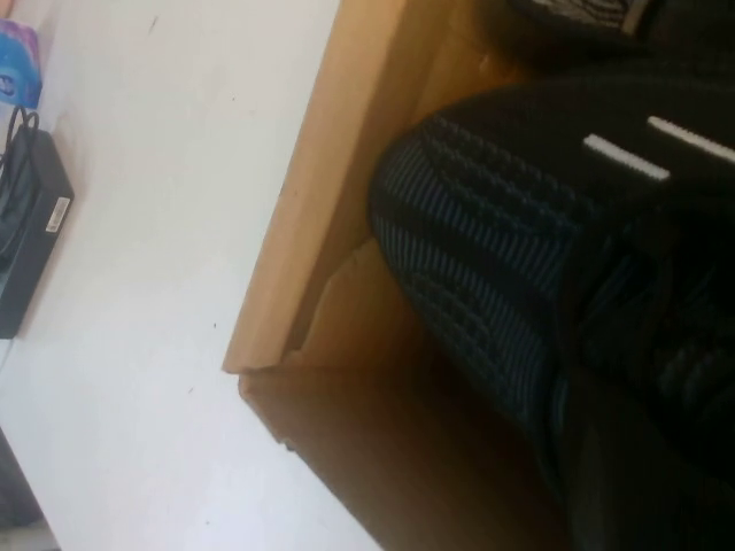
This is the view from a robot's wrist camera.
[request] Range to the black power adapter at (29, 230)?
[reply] 679 millimeters
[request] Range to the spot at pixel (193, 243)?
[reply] 540 millimeters
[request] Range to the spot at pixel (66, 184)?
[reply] 687 millimeters
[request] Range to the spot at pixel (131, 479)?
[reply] 558 millimeters
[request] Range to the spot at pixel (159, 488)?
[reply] 522 millimeters
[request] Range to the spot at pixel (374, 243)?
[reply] 230 millimeters
